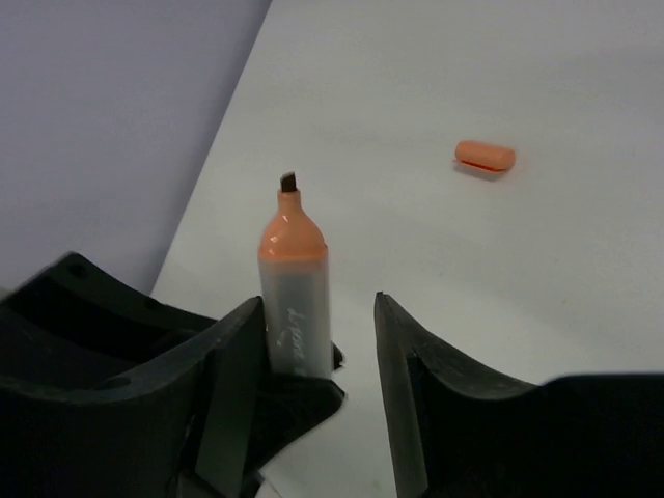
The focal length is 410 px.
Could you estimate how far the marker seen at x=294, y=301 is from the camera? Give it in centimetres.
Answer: 14.1 centimetres.
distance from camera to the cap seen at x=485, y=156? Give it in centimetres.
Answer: 30.2 centimetres.
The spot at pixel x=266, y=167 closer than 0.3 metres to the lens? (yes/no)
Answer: No.
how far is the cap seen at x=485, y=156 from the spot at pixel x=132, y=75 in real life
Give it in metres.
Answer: 0.474 metres.
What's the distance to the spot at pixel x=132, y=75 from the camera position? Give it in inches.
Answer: 21.1 inches.
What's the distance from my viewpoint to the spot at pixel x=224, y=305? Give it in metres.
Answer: 0.495 metres.
